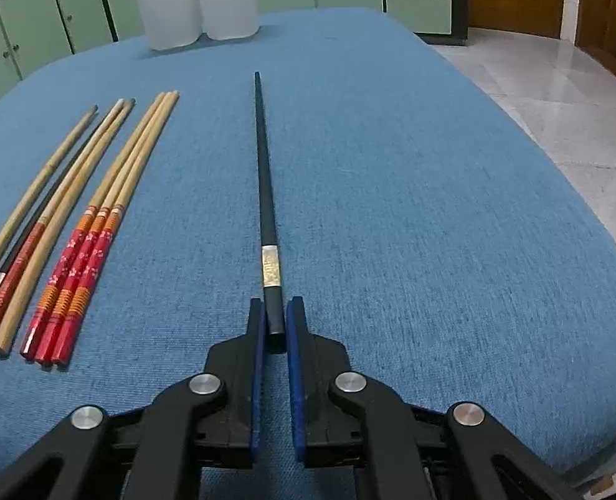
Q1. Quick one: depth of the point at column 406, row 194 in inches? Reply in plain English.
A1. Measured from the camera, the point at column 406, row 194 is 7.0 inches away.

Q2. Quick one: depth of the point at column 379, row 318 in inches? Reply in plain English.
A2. The depth of the point at column 379, row 318 is 5.2 inches.

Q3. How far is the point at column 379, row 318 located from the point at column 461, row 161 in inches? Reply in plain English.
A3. The point at column 379, row 318 and the point at column 461, row 161 are 4.4 inches apart.

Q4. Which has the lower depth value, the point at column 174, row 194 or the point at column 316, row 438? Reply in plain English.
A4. Measured from the camera, the closer of the point at column 174, row 194 and the point at column 316, row 438 is the point at column 316, row 438.

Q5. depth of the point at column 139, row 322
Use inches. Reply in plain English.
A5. From the viewpoint of this photo, the point at column 139, row 322 is 5.3 inches away.

